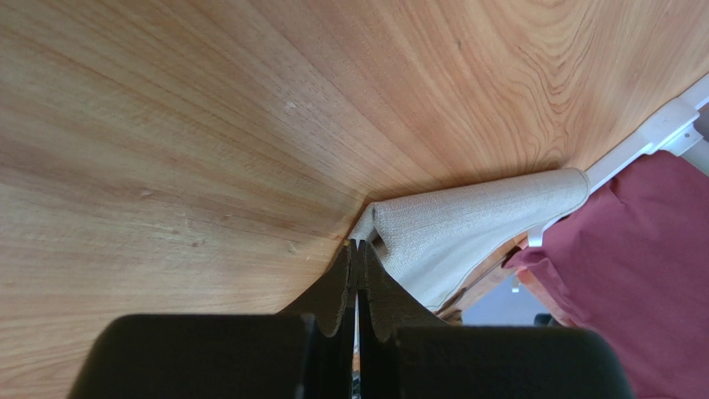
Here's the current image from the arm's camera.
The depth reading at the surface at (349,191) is 140 mm.
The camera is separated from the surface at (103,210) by 83 mm.
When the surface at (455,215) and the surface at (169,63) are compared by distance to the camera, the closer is the surface at (169,63).
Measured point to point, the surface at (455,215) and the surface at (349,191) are 76 mm apart.
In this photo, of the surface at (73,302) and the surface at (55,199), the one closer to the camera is the surface at (55,199).
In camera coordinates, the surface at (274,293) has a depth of 173 mm.
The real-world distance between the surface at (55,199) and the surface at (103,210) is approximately 10 mm.
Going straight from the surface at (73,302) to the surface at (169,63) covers 77 mm.
